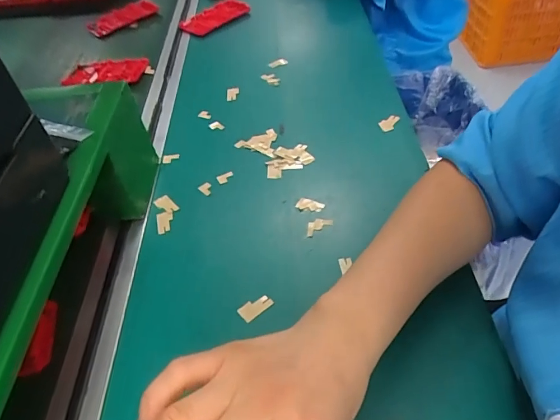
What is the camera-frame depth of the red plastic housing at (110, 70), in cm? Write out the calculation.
Opposite edges: (67, 76), (146, 71)
Actual size across the view: about 12.2 cm
Apparent size = sqrt((146 - 67)^2 + (76 - 71)^2) = 79 px
Focal length: about 430 px
Distance = focal length * actual size / apparent size = 430 * 12.2 / 79 = 66.4 cm
